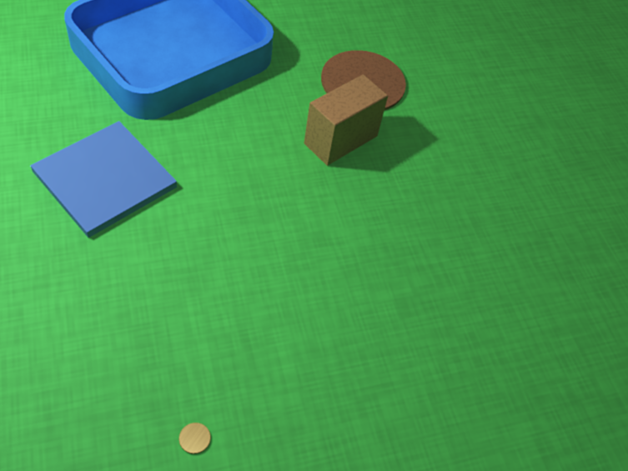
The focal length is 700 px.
The tray at column 168, row 43 farther than the coin at column 194, row 438 by?
About 22.6 cm.

what is distance of the box at column 344, row 119 to the camera
Maybe 61.6 cm.

i need the depth for the tile at column 103, row 177
Its depth is about 60.9 cm.

Quick one: the surface at column 569, row 26 nearer the lens than the surface at column 118, row 125?
no

Tell me the distance from the viewpoint to the surface at column 571, row 150.
Estimated at 70.2 cm.

depth from camera for the surface at column 303, row 308
Maybe 56.7 cm.

